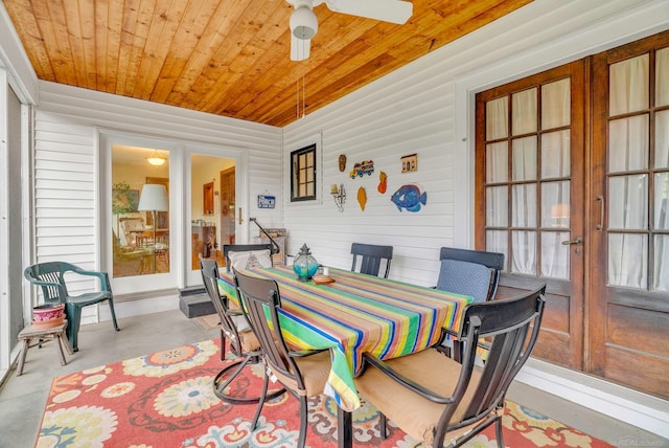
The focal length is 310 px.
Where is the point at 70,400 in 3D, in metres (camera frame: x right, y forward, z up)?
(-1.88, 2.23, -1.26)

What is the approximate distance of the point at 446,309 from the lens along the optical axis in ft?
5.89

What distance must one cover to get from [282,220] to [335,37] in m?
3.32

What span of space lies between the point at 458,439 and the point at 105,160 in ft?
16.0

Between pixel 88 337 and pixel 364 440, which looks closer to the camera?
pixel 364 440

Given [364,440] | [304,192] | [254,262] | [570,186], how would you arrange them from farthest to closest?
[304,192]
[254,262]
[570,186]
[364,440]

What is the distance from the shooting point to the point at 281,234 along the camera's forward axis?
17.5ft

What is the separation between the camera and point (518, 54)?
249 centimetres

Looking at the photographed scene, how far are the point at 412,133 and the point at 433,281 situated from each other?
1.56 metres

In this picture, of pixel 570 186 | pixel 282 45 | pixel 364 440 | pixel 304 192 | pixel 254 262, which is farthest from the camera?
pixel 304 192

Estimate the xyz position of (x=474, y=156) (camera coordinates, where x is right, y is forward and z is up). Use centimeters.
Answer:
(128, 286, 62)

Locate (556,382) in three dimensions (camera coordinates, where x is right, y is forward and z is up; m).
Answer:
(1.62, 2.29, -1.16)

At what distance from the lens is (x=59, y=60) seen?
321 cm

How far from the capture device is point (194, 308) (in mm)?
4152

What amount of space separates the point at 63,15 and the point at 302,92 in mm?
2385

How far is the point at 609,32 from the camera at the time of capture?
2.06 metres

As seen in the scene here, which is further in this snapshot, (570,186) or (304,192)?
(304,192)

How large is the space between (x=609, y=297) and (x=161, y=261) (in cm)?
504

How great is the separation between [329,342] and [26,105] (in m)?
4.37

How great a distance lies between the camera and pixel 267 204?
212 inches

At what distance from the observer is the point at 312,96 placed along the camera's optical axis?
4.27m

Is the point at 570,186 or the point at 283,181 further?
the point at 283,181

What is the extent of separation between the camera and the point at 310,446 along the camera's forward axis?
1.76m
